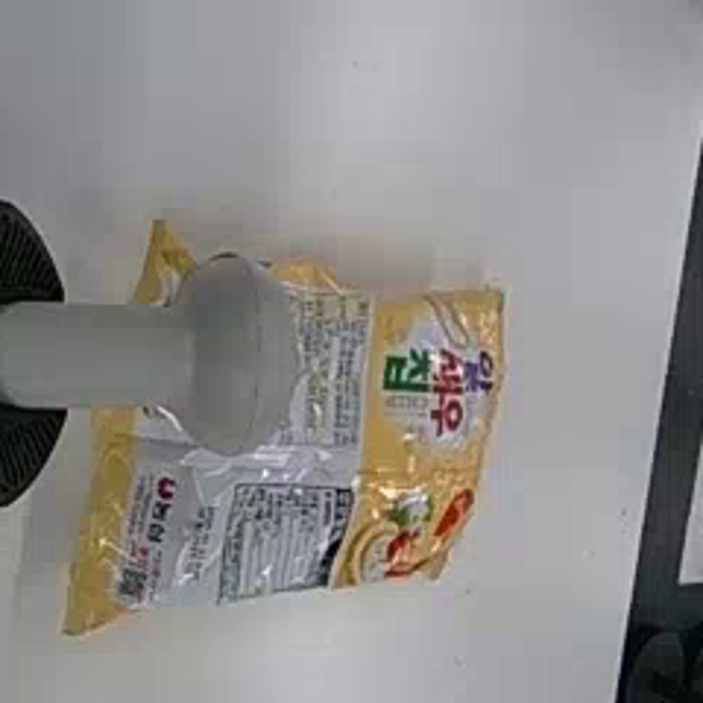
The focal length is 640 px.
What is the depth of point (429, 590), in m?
0.433
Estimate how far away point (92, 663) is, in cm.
31.9
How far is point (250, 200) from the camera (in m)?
0.339
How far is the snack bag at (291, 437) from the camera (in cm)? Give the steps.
True span ≈ 15.6 cm
Edge pixels: (269, 592), (317, 267)
Span in the image = sqrt((317 - 269)^2 + (592 - 267)^2) = 329 px
Distance = focal length * true span / span in the image = 640 * 15.6 / 329 = 30.3 cm
